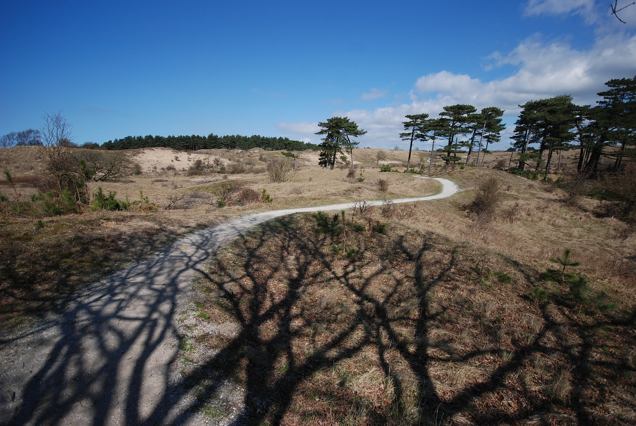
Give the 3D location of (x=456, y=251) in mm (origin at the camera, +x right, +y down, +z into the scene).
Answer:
(4380, 1220, 8328)

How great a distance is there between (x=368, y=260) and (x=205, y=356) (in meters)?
5.20

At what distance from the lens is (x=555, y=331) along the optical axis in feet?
16.0

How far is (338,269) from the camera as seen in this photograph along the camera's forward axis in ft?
23.9

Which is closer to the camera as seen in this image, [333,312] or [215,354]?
[215,354]

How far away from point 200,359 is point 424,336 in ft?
12.1

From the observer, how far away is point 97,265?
18.0 feet

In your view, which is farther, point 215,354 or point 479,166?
point 479,166

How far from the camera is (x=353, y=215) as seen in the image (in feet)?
35.8

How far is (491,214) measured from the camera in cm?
1716

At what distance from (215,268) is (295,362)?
3217 mm

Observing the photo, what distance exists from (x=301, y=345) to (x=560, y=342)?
4.56 meters

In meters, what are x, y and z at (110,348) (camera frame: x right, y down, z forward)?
(-2.79, 1.81, 3.52)

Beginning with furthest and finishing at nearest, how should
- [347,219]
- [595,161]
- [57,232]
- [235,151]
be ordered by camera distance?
[235,151] > [595,161] > [347,219] > [57,232]

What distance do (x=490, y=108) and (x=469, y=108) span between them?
112 inches

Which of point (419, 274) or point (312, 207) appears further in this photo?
point (312, 207)

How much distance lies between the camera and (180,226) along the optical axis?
8.84 m

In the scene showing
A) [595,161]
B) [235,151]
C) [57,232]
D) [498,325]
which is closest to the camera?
[498,325]

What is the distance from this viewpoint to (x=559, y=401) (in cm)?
353

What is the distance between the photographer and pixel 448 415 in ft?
10.9

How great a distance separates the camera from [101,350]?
3.46 m

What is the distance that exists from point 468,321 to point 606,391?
1.89m

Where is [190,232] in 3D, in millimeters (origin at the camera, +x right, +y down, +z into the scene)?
(-4169, 624, 8562)
